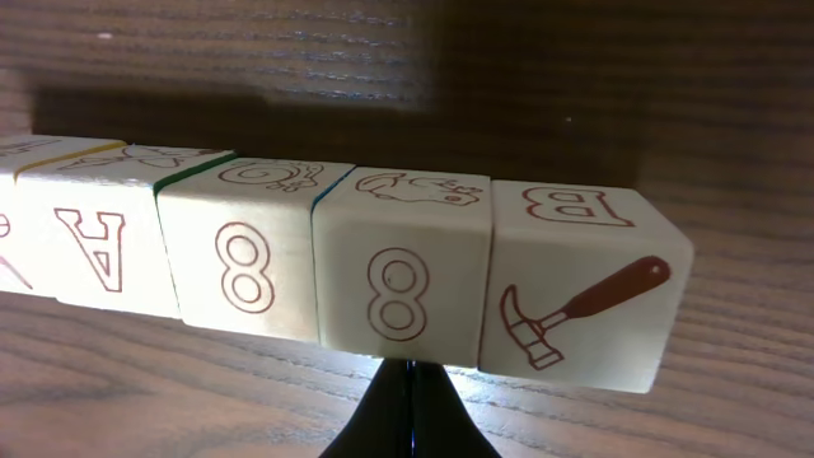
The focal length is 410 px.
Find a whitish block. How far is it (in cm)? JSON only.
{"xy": [89, 192], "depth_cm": 7.5}
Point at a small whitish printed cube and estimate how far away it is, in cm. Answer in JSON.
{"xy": [592, 256], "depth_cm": 6.2}
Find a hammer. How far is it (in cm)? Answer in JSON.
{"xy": [645, 272], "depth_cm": 6.2}
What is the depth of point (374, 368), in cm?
11.7
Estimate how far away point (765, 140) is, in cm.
7.9
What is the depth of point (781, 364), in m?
0.096
